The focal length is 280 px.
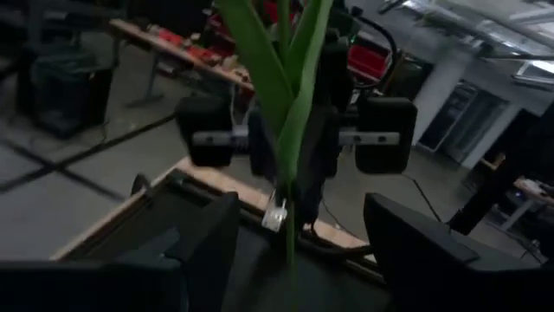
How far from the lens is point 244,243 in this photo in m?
0.71

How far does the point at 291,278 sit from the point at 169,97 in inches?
141.84

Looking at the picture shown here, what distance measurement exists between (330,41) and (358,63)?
4.52m

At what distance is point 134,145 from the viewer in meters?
2.52

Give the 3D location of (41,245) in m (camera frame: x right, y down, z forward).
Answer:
(-1.202, 0.441, 1.408)

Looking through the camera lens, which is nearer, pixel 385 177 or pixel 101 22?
pixel 101 22

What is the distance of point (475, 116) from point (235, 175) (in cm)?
533.5

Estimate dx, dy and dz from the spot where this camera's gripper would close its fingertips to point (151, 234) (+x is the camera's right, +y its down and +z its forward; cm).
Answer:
(-29.4, 14.9, 51.0)

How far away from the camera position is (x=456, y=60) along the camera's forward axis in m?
5.25

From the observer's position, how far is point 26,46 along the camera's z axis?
200.8 cm

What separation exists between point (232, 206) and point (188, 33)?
3.94 meters

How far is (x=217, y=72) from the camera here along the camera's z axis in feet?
9.13

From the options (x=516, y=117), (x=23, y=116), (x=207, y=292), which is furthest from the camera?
(x=516, y=117)

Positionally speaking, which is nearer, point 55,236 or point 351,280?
point 351,280

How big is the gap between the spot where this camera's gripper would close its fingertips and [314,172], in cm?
11.2

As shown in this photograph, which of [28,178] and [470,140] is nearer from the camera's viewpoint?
[28,178]

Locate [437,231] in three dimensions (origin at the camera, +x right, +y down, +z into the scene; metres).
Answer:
(0.041, 0.019, 0.072)

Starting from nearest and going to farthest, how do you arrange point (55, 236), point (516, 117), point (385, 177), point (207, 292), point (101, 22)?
point (207, 292), point (55, 236), point (101, 22), point (385, 177), point (516, 117)

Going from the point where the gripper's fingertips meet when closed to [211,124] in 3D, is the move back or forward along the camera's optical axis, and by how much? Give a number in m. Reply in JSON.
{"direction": "forward", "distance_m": 0.129}

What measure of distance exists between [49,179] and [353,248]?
1965mm

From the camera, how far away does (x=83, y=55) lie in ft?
7.65

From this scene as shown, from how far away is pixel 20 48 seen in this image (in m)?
2.02

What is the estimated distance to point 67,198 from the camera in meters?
1.72

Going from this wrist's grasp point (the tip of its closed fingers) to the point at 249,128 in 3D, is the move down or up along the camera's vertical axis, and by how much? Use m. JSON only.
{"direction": "up", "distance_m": 0.043}

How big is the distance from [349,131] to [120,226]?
0.57 meters

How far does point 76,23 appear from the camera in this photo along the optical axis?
339.3 centimetres

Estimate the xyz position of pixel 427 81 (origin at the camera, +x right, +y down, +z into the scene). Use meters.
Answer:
(2.920, -1.526, 5.480)
